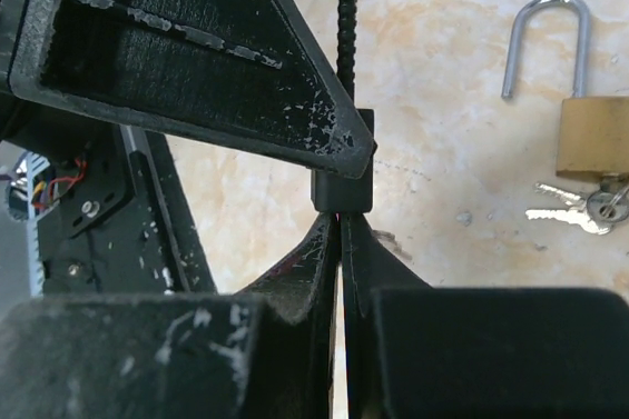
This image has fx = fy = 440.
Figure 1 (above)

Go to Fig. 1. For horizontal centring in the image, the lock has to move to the left.
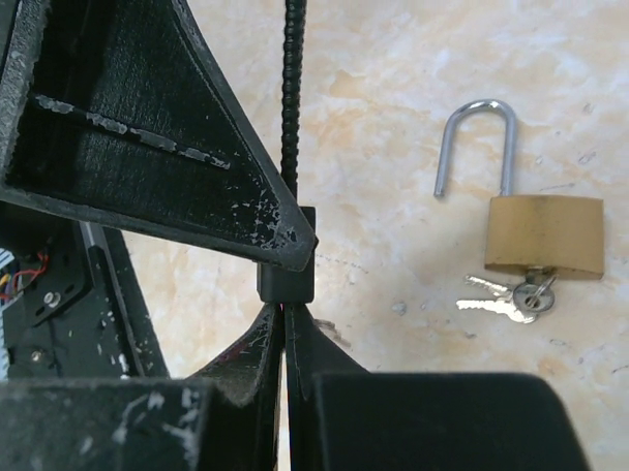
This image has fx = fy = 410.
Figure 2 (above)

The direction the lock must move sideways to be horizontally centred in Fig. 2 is left.
